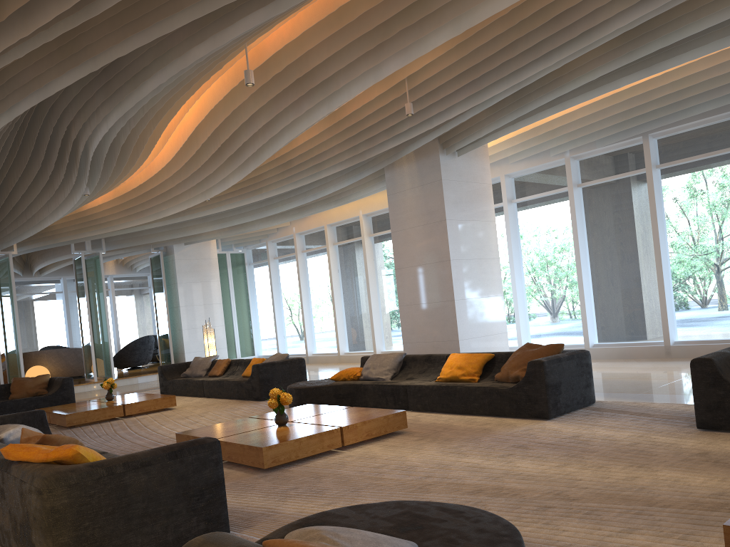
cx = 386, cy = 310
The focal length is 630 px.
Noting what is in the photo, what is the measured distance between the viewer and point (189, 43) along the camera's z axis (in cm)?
536

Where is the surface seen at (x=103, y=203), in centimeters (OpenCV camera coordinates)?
(-574, -217, 1283)

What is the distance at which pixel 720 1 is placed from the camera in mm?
5678

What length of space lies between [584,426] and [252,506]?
116 inches

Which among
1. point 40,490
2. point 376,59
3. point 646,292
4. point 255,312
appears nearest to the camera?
point 40,490

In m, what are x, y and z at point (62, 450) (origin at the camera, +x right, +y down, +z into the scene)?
(-1.69, 0.73, 3.30)

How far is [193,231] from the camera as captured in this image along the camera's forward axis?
49.9 feet

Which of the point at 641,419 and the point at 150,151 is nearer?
the point at 641,419

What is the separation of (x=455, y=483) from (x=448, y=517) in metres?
1.65

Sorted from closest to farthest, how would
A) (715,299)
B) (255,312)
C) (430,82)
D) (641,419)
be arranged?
(641,419) → (430,82) → (715,299) → (255,312)

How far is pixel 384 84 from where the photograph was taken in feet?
25.7

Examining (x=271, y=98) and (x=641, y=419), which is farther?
(x=271, y=98)

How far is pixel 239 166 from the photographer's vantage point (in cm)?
1000

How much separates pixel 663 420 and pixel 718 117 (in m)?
5.85

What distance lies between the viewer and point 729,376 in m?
4.85

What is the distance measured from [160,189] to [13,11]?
7.19 meters

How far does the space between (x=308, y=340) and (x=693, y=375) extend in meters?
12.8

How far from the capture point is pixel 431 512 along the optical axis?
8.81ft

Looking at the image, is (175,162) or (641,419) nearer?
(641,419)

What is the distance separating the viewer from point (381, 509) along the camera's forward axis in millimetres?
2802

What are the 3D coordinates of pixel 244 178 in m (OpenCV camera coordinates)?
(-2.59, -2.40, 11.53)

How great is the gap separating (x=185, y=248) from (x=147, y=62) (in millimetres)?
11701

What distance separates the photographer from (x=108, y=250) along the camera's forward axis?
53.7 feet
